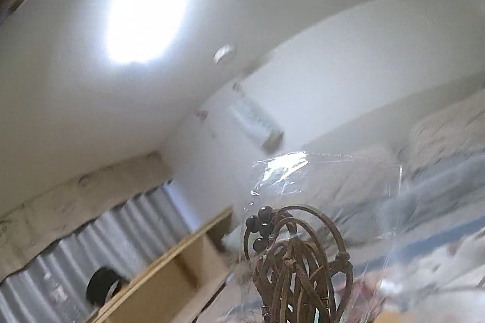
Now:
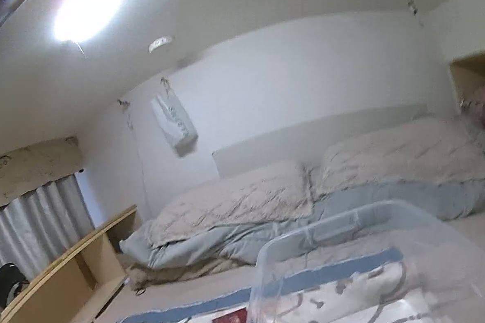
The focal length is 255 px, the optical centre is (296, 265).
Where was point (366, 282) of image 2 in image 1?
[475, 242]
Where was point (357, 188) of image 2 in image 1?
[448, 159]
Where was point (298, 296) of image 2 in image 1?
[413, 263]
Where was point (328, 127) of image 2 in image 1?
[406, 108]
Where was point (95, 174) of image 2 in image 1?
[184, 183]
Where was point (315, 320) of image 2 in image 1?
[434, 281]
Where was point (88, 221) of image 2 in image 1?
[182, 226]
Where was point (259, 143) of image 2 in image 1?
[344, 132]
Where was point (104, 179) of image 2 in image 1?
[195, 187]
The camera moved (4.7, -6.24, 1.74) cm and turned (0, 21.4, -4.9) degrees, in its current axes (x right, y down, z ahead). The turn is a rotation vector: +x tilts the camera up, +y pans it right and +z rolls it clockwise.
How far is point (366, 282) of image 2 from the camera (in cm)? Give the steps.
Match in image 1: (475, 242)
Lens distortion: too large to triangulate
Depth by eye ≈ 54.9 cm
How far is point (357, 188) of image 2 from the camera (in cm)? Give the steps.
Match in image 1: (448, 159)
Lens distortion: too large to triangulate
Depth by eye ≈ 80.0 cm
